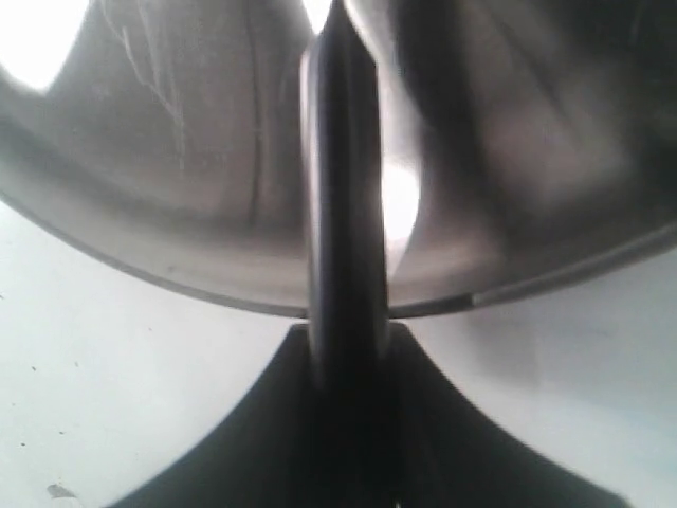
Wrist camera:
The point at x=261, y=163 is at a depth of 12cm.
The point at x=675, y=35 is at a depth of 8cm.
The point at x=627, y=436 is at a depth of 12cm.
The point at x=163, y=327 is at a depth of 17cm.
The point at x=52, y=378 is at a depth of 21cm.
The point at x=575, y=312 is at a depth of 11cm.
